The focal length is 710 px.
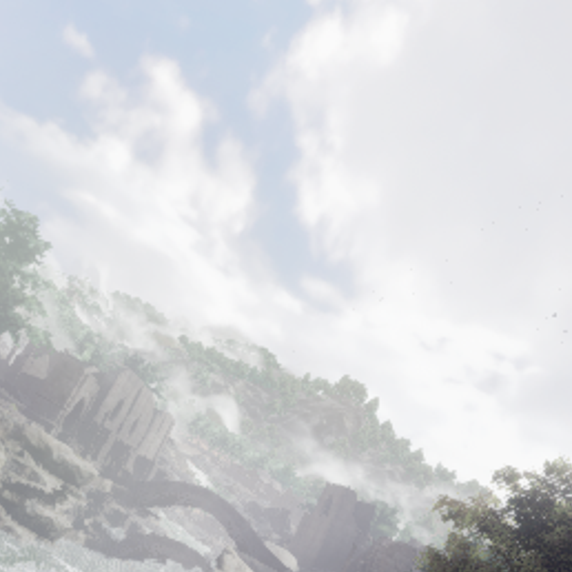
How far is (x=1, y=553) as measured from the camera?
26.8 meters

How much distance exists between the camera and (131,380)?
251 ft

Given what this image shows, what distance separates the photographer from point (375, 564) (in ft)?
185

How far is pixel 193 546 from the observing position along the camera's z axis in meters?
69.5

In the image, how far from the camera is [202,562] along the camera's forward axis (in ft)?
189

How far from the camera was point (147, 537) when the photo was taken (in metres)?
51.9

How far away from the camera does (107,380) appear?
233 ft

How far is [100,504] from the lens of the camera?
179 ft

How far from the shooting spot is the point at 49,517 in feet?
130
